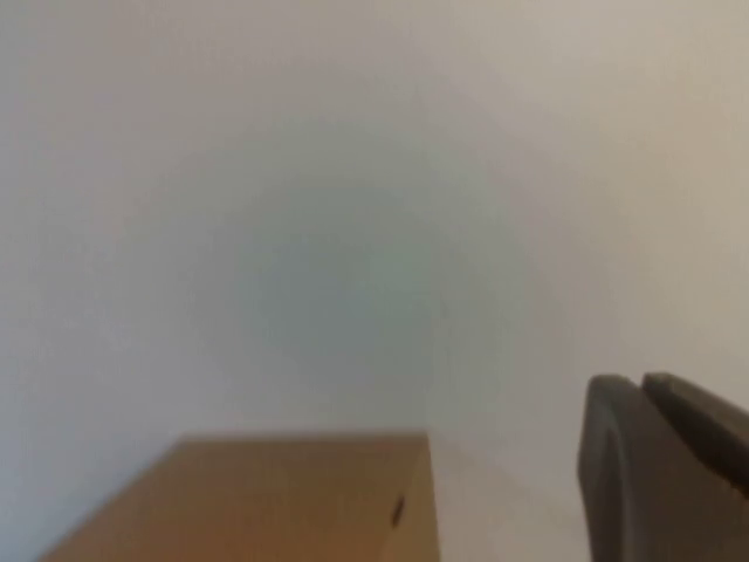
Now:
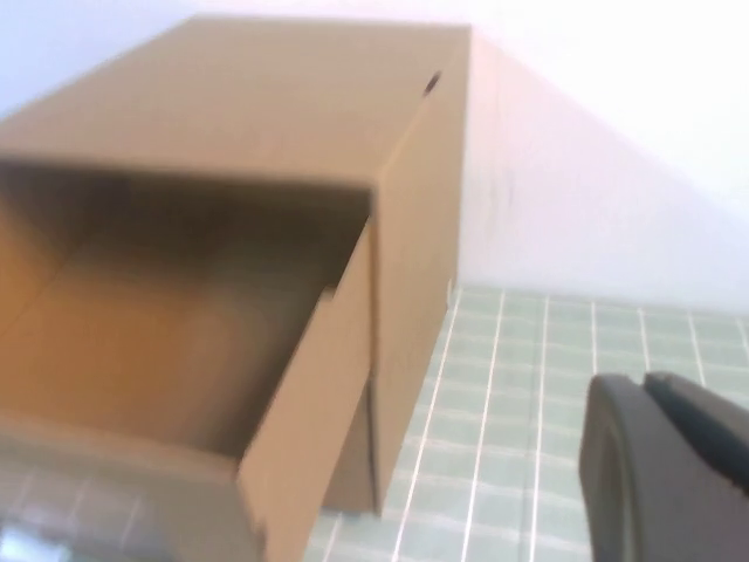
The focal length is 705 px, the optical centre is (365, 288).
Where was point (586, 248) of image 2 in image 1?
out of view
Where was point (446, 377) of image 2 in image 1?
out of view
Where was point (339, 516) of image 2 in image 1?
out of view
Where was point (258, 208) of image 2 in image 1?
out of view
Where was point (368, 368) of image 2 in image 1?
out of view
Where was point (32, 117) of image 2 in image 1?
out of view
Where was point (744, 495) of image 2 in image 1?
on the gripper
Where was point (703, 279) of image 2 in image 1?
out of view
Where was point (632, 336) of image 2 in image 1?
out of view
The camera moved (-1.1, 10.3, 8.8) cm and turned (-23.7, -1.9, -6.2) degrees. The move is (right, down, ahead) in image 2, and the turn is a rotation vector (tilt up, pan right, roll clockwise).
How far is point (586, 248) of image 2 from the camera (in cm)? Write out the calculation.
In image 1: out of view, so can't triangulate
Depth ≈ 75.1 cm
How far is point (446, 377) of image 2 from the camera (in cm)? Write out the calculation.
In image 1: out of view, so can't triangulate
Depth ≈ 67.7 cm
